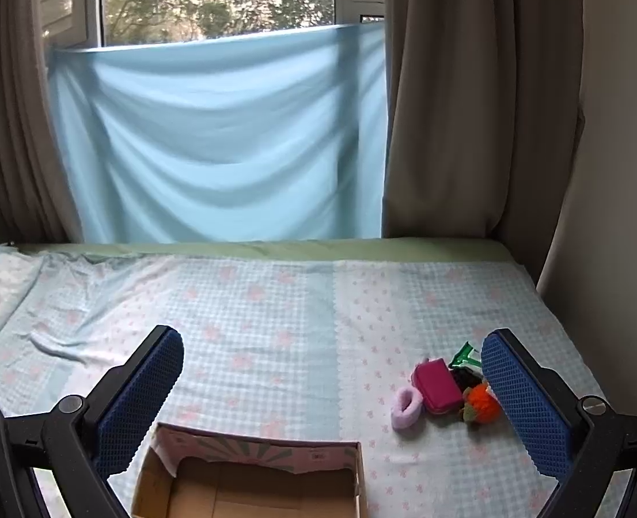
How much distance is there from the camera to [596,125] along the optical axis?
68.1 centimetres

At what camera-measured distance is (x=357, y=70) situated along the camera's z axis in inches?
38.58

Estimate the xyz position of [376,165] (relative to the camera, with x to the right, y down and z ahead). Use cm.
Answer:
(19.3, -30.9, 114.1)

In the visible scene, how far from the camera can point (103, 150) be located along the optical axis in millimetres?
1123

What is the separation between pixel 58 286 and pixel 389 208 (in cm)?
107.3

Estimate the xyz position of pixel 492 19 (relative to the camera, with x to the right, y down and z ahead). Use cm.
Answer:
(41.7, -57.1, 63.7)

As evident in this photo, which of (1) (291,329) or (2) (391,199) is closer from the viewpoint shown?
(1) (291,329)

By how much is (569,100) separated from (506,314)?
2.016 ft

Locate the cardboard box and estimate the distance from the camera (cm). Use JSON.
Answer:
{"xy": [254, 499], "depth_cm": 46.4}

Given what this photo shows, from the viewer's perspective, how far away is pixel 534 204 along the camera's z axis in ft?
3.05

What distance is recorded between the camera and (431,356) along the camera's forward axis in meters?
0.69

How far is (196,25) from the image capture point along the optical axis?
2.999ft

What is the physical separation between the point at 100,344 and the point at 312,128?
2.914ft

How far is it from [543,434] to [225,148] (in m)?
1.19

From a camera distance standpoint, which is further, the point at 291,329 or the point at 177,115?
the point at 177,115

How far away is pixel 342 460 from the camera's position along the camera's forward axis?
19.23 inches

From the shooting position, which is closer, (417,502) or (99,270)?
(417,502)

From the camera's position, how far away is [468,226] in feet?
3.33
